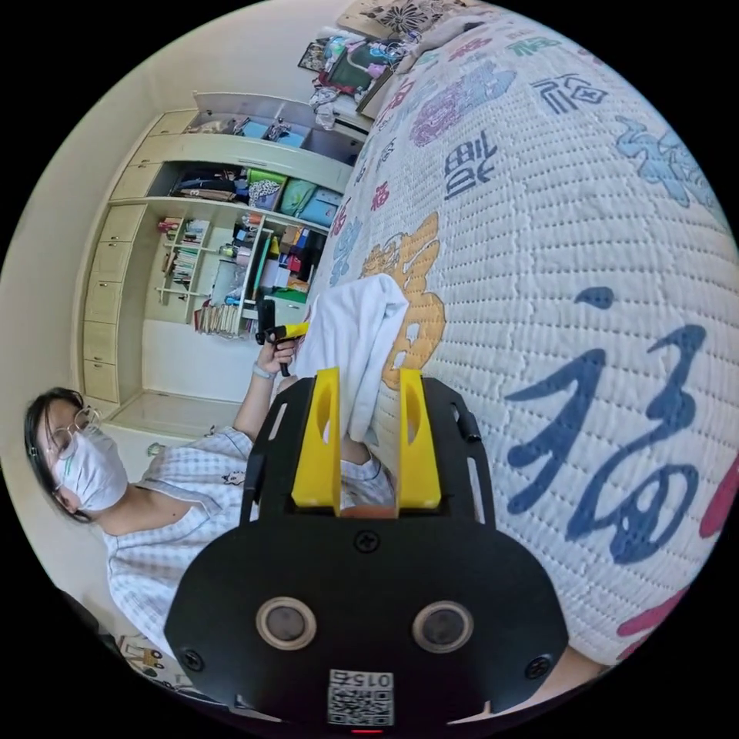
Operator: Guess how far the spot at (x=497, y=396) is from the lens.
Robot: ~9cm
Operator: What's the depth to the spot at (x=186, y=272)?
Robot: ~160cm
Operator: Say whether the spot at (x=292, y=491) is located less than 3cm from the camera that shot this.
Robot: No
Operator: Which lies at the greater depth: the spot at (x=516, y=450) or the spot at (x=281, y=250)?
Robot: The spot at (x=281, y=250)
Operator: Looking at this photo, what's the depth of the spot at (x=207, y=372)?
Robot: ~208cm
